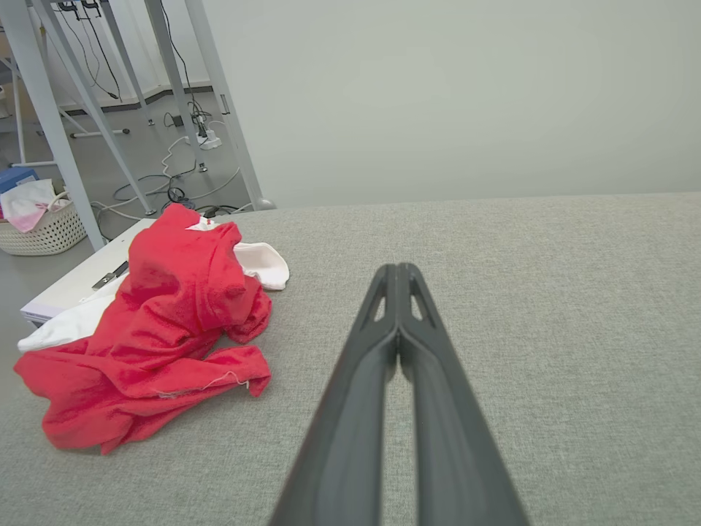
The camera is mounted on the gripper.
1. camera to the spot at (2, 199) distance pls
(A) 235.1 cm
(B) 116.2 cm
B
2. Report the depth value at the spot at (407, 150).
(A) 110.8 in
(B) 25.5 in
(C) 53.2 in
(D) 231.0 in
B
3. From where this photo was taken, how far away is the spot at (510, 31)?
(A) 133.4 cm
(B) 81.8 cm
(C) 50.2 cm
C
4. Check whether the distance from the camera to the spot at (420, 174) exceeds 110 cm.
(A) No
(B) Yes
A
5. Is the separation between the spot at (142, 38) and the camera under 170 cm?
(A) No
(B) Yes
A
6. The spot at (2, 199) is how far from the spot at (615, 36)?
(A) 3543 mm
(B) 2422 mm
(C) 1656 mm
C
